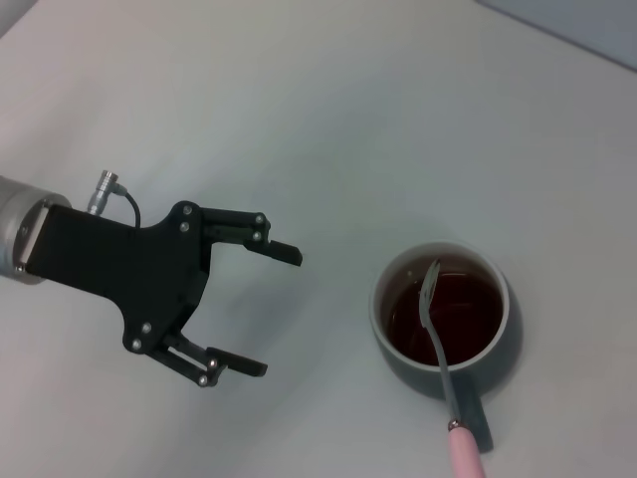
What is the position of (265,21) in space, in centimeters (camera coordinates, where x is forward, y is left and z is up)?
(58.5, 5.8, 21.1)

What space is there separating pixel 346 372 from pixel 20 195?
0.780 feet

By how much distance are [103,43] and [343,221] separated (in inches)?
13.87

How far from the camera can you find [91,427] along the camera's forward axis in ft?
1.53

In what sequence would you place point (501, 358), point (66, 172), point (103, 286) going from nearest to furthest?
point (103, 286) < point (501, 358) < point (66, 172)

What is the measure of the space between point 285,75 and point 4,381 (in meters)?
0.36

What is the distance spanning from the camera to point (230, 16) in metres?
0.60

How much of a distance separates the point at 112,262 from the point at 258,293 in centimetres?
16.0

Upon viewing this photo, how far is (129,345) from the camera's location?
31.2cm

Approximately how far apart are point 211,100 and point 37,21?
10.79 inches

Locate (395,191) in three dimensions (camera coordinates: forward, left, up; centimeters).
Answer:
(47.3, -5.5, 3.8)

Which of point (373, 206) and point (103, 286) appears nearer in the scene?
point (103, 286)

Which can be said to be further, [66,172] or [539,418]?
[66,172]

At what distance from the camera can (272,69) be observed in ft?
1.83

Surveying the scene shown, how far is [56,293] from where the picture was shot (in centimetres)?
52.8

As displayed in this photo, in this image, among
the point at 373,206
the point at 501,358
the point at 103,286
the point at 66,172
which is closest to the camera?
the point at 103,286

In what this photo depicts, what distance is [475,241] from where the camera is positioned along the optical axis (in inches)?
17.27

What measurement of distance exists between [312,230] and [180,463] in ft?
0.65

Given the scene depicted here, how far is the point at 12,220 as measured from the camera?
337 millimetres

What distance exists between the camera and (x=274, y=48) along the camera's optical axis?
0.57 meters

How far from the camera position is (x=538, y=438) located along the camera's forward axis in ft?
1.24

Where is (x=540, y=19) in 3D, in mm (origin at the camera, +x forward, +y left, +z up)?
(483, -171, 175)

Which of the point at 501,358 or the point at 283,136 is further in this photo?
the point at 283,136
